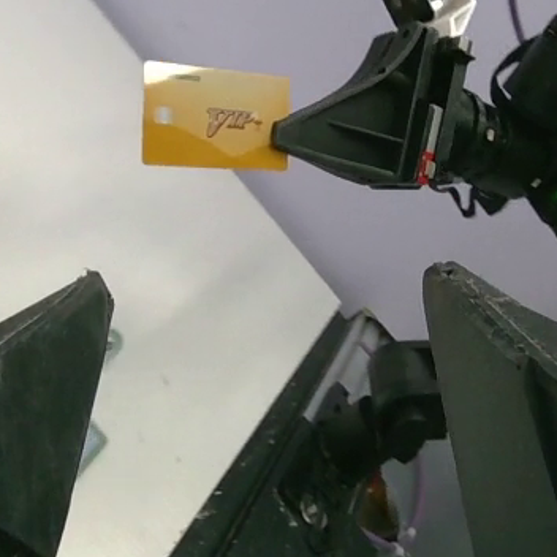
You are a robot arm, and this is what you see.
Determine the physical width of the gold card. [centimetres] Return JSON.
Answer: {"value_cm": 5.2}
What is the longest dimension of the gold card, in centimetres? Return JSON.
Answer: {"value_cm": 7.5}
